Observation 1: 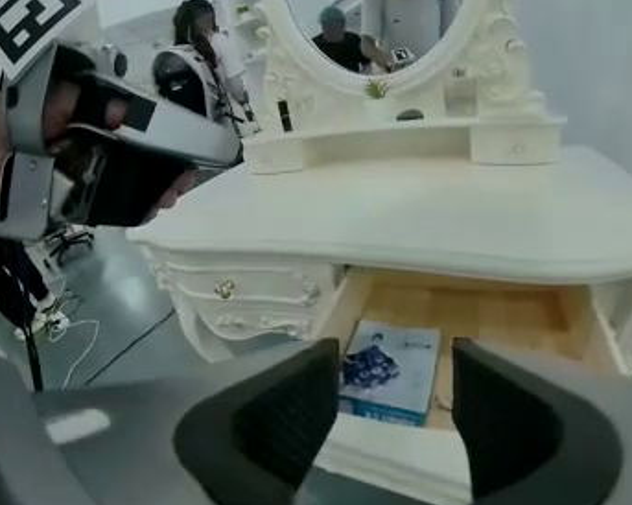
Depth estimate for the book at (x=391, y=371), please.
0.317 m
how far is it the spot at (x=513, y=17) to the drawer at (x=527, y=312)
0.560 m
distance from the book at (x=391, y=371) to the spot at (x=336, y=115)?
0.578 m
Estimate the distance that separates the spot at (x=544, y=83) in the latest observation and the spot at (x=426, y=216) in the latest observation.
0.539 m
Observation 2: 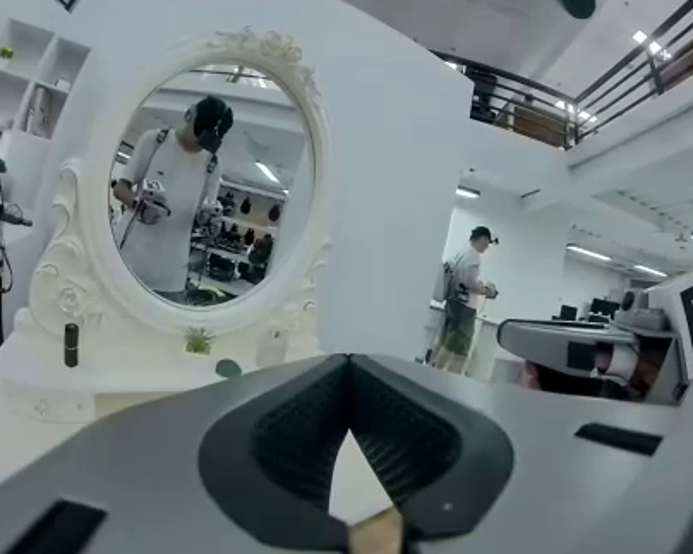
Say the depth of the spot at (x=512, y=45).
2.894 m
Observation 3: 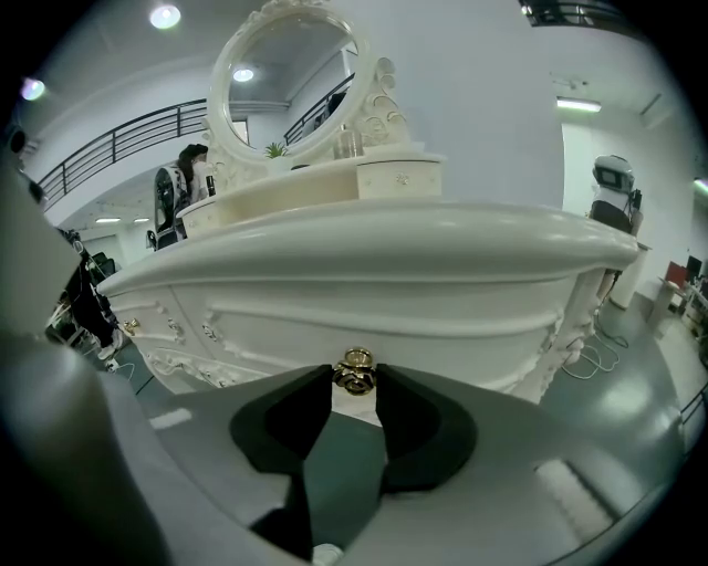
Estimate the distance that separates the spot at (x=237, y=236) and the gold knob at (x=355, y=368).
0.100 m
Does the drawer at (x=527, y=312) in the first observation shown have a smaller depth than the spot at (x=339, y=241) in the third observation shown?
no
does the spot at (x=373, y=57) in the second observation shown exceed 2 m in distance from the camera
no
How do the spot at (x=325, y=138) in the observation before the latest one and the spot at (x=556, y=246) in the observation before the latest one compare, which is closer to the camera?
the spot at (x=325, y=138) in the observation before the latest one
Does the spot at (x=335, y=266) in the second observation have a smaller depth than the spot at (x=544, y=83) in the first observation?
no
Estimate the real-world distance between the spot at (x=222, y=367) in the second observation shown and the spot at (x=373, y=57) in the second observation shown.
1.241 m
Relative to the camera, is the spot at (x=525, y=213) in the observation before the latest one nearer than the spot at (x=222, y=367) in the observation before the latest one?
no
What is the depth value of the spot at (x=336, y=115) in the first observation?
0.638 m
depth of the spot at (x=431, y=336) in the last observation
0.095 m
